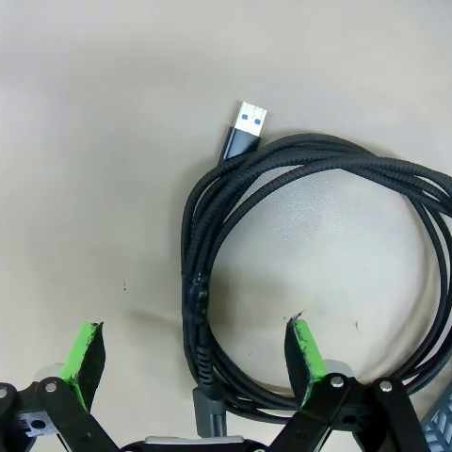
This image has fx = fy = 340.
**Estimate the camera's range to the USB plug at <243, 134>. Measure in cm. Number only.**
14

